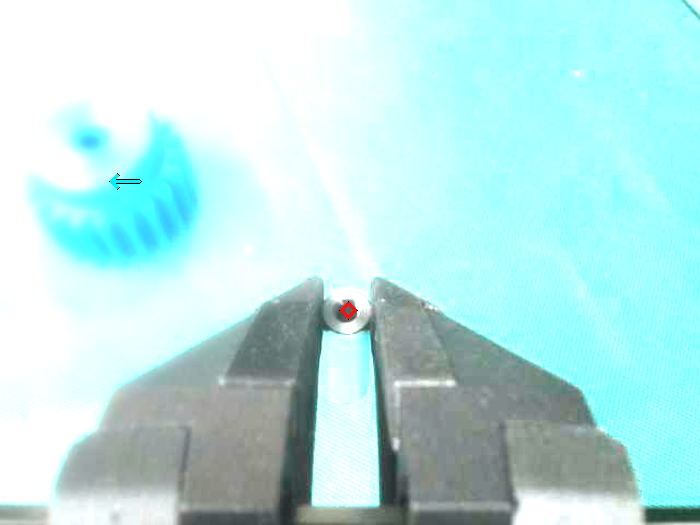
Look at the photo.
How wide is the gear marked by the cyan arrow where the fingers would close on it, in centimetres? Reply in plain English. Around 6.3 cm across.
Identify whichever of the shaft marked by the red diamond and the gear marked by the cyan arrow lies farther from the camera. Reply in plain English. The farther one is the gear.
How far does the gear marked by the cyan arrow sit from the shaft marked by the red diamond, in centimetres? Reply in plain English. approx 15.1 cm
